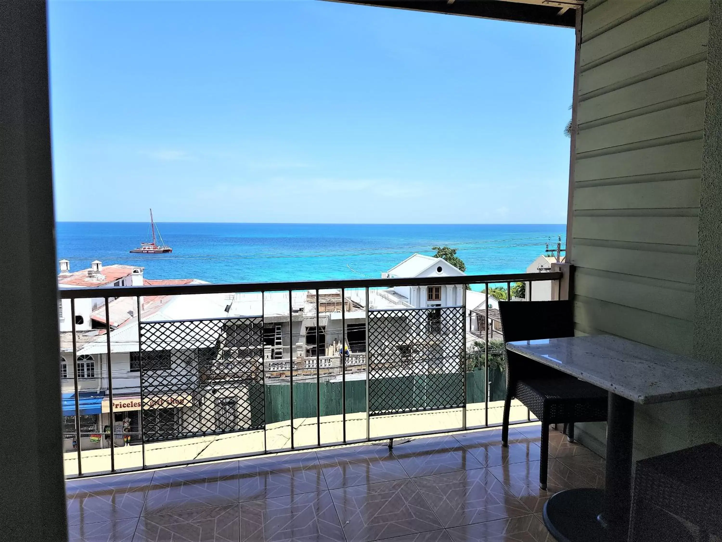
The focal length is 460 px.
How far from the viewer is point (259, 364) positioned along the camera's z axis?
102 inches

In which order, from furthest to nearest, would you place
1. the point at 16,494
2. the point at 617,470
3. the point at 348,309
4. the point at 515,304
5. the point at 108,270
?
1. the point at 108,270
2. the point at 348,309
3. the point at 515,304
4. the point at 617,470
5. the point at 16,494

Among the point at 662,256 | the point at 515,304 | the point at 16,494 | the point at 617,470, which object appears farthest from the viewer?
the point at 515,304

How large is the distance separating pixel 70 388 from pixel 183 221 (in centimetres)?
3246

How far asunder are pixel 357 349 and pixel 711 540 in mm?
1825

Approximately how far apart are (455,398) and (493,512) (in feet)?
2.90

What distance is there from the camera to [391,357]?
111 inches

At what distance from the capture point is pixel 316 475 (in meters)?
2.42

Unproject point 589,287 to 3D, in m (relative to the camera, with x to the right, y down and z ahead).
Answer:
(1.37, 0.10, 2.74)

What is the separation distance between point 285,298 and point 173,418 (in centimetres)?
2097

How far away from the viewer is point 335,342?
57.7 ft

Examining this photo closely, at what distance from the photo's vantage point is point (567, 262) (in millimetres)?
2887

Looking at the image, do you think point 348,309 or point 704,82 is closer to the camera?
point 704,82

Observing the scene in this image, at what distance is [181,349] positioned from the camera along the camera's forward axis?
2.46 m

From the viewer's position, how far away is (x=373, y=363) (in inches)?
109

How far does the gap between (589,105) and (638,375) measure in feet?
5.78

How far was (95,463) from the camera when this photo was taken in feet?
8.50

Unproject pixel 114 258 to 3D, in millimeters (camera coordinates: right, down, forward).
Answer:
(-16232, -847, 30156)

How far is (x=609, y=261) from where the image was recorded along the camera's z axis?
258 centimetres

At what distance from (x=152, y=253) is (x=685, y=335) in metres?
33.5

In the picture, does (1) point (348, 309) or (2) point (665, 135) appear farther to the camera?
(1) point (348, 309)

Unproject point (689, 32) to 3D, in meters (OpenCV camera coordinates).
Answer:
(1.44, -1.04, 2.01)

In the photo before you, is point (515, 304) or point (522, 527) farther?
point (515, 304)
